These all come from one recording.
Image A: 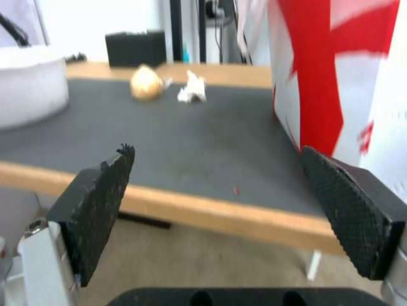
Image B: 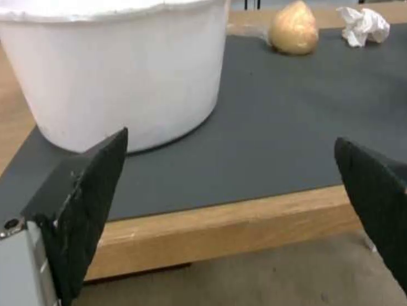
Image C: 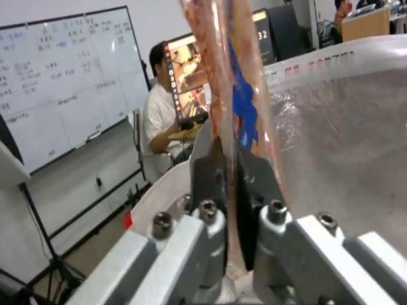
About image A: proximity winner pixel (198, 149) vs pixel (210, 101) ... pixel (198, 149)
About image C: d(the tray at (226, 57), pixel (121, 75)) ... 305cm
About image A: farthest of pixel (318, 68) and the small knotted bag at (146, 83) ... the small knotted bag at (146, 83)
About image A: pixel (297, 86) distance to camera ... 26cm
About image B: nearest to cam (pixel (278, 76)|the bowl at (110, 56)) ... the bowl at (110, 56)
